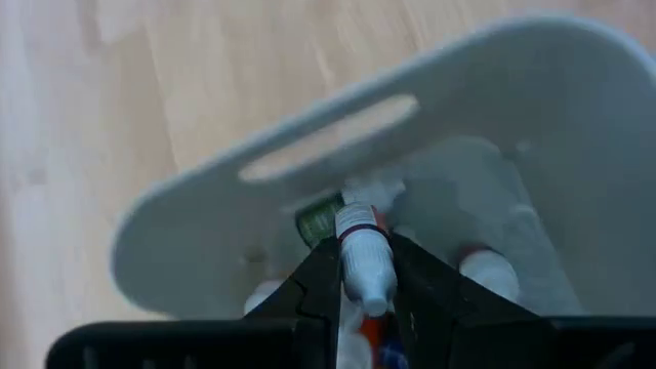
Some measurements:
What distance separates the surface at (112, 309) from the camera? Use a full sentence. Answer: The depth of the surface at (112, 309) is 17.8 centimetres.
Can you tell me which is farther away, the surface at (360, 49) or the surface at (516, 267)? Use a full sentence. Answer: Of the pair the surface at (360, 49) and the surface at (516, 267), the one farther out is the surface at (360, 49).
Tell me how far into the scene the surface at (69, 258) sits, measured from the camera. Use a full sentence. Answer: Judging by eye, the surface at (69, 258) is 18.7 centimetres from the camera.
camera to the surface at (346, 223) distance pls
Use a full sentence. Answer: From the viewpoint of this photo, the surface at (346, 223) is 10.8 centimetres away.
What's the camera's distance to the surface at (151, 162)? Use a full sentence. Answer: The estimated depth of the surface at (151, 162) from the camera is 17.5 centimetres.
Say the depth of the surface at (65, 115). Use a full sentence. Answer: The estimated depth of the surface at (65, 115) from the camera is 19.2 centimetres.
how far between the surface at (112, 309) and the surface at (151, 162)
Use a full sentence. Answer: A straight line from the surface at (112, 309) to the surface at (151, 162) would be 8.2 centimetres long.
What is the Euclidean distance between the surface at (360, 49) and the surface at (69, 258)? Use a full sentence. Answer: Between the surface at (360, 49) and the surface at (69, 258), the distance is 19.6 centimetres.
